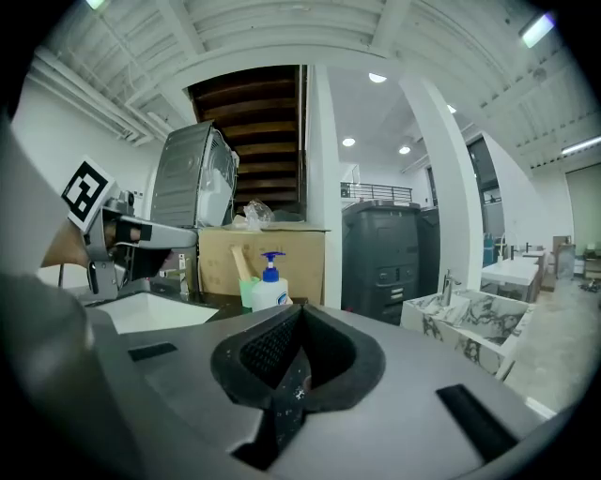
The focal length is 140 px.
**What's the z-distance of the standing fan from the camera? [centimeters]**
I can't answer that: there isn't a standing fan in the photo.

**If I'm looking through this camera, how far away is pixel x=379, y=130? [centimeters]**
299.9 cm

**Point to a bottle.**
x=270, y=286

